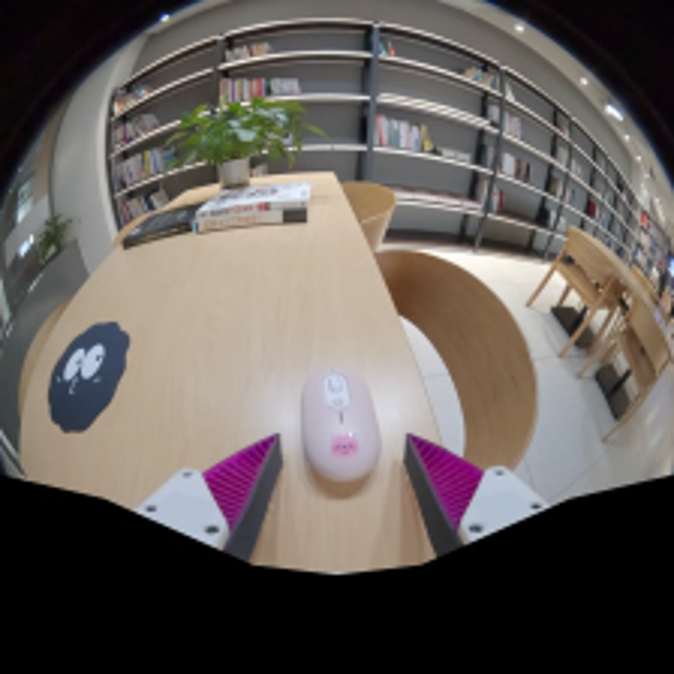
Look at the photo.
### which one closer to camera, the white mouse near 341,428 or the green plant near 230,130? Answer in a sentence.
Between the white mouse near 341,428 and the green plant near 230,130, the lens is nearest to the white mouse.

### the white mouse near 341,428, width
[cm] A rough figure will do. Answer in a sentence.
Edge to edge, the white mouse near 341,428 spans 5 centimeters.

